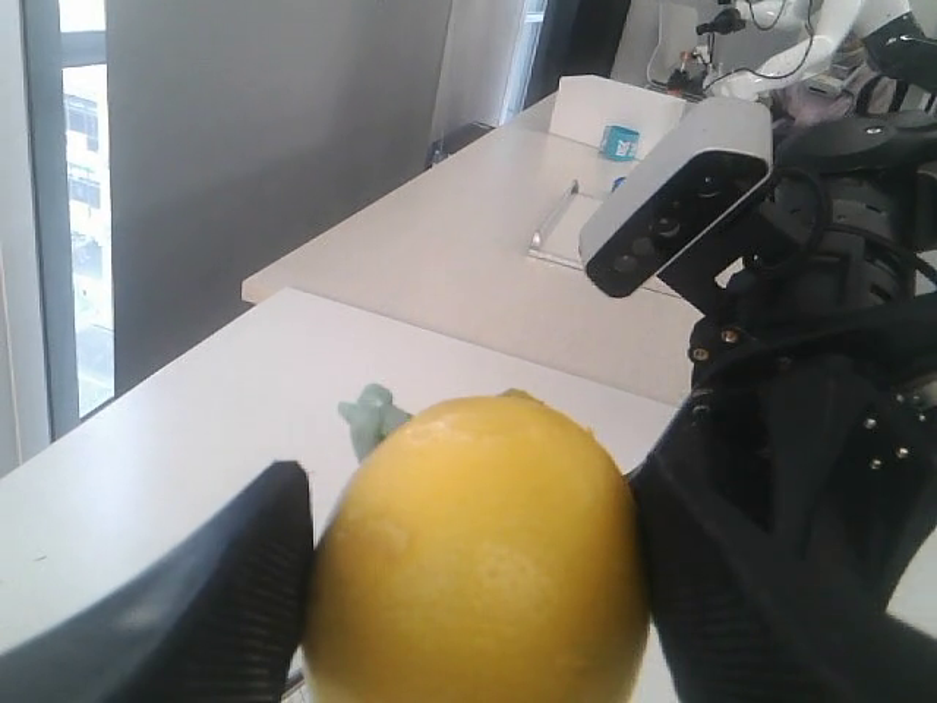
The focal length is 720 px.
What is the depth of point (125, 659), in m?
0.07
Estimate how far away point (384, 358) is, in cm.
69.3
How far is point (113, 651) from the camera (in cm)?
6.7
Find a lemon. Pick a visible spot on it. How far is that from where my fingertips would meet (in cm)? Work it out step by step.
Where the fingertips would meet: at (476, 511), depth ≈ 12.0 cm
Lemon: at (483, 563), depth ≈ 9.7 cm
Ahead = object depth - fingertip depth = 9.7 - 12.0 = -2.3 cm
Right of the fingertips ≈ 0.1 cm
Down from the fingertips ≈ 0.1 cm
Total distance = sqrt(ahead^2 + right^2 + down^2) = sqrt((-2.3)^2 + 0.1^2 + 0.1^2) = 2.3 cm
